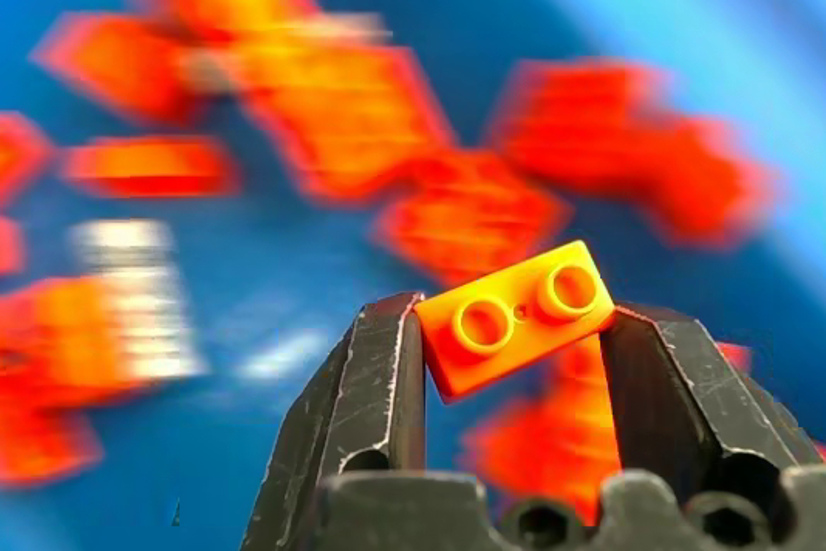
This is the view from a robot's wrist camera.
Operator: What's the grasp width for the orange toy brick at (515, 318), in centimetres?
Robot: 1.6 centimetres
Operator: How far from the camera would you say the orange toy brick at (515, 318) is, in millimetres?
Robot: 100 millimetres
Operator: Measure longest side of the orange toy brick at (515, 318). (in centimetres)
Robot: 3.0 centimetres
